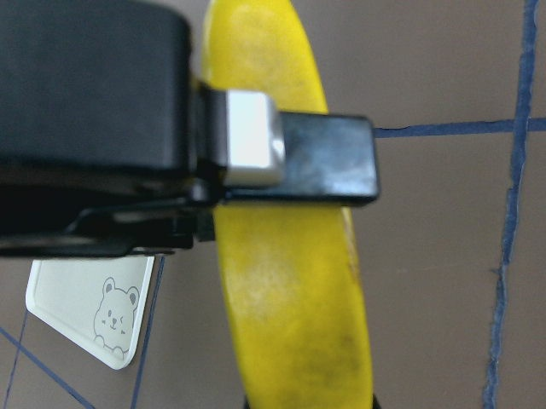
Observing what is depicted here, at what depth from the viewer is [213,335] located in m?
0.45

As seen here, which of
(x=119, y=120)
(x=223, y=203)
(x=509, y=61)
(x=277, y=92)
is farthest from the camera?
(x=509, y=61)

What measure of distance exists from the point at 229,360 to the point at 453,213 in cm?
27.3

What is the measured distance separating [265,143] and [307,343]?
0.05 meters

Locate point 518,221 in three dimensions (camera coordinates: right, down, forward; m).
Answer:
(0.174, 0.013, 0.281)

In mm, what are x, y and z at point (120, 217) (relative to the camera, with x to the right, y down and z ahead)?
(-31, 3, 81)

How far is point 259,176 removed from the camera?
8.0 cm

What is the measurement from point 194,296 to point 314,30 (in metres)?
0.34

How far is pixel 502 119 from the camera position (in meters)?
0.30

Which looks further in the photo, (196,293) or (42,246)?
(196,293)

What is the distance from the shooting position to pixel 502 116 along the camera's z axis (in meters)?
0.30

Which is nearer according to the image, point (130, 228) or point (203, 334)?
point (130, 228)

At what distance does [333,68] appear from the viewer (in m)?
0.41

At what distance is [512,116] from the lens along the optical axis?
29.5 centimetres

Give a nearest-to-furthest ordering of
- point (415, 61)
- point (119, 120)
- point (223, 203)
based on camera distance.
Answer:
point (119, 120)
point (223, 203)
point (415, 61)

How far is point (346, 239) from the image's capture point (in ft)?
0.33

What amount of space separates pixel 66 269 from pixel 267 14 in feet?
2.31

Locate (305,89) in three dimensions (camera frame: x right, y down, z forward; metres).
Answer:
(0.009, -0.031, 0.106)

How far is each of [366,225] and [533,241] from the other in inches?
4.98

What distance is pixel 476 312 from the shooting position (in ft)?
0.94

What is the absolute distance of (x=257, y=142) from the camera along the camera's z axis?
0.08 metres

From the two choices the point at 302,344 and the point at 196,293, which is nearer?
the point at 302,344

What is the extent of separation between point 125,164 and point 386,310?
307mm
